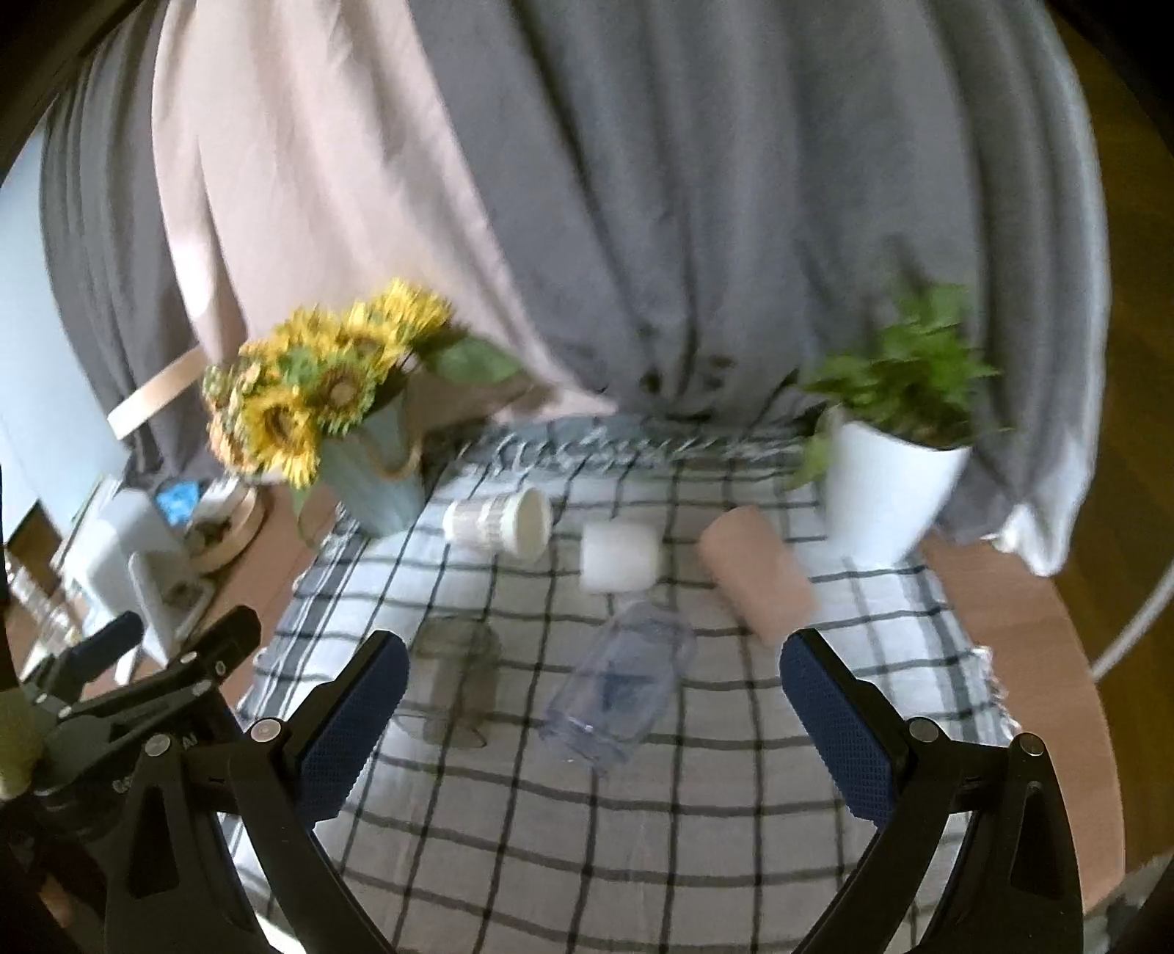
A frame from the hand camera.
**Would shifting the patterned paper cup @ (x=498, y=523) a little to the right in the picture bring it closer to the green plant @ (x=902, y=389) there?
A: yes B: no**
A

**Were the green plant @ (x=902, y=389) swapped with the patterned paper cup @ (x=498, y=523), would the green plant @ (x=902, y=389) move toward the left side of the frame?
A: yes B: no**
A

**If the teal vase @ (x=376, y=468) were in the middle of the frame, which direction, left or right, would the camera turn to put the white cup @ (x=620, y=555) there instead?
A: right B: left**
A

